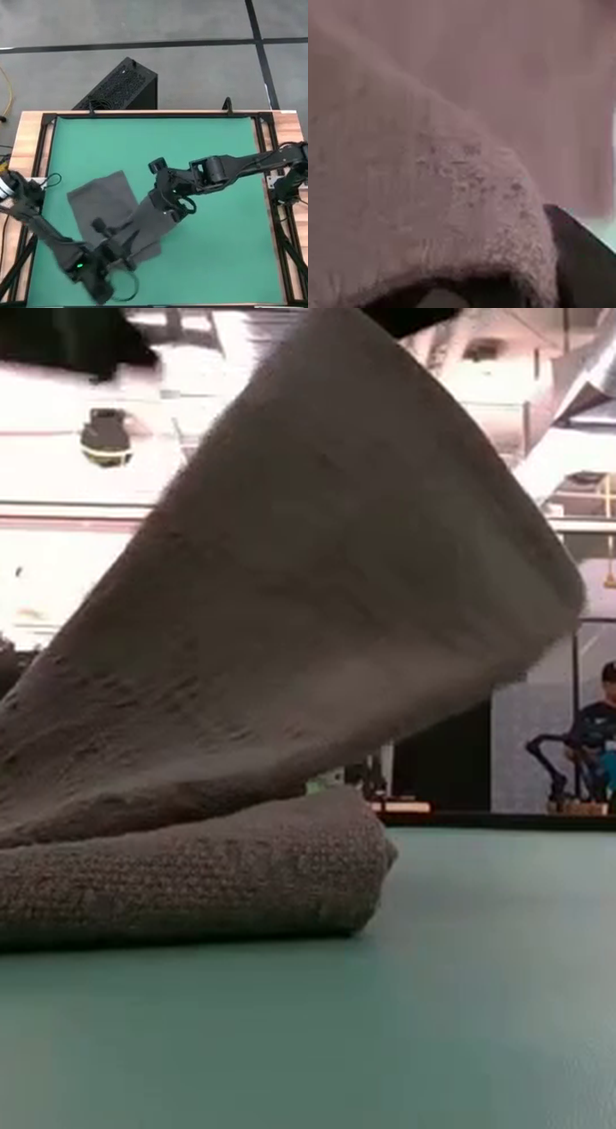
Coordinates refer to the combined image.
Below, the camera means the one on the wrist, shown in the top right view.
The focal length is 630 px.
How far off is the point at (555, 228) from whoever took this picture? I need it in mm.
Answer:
94
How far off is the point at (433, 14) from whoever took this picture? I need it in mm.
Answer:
356
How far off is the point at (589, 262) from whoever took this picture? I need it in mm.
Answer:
81
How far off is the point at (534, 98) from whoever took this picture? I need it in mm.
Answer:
379
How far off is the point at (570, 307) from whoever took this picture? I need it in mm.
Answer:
72
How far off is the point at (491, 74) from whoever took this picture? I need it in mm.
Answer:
368
